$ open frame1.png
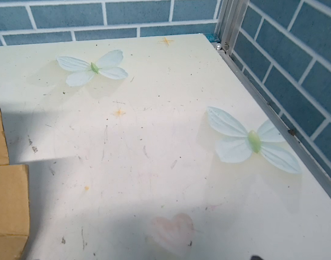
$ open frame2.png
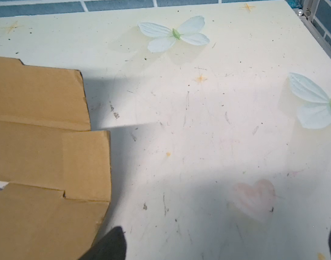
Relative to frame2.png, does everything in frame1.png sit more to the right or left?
Left
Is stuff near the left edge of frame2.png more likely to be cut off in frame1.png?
Yes
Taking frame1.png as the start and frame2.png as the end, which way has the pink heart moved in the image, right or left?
Right
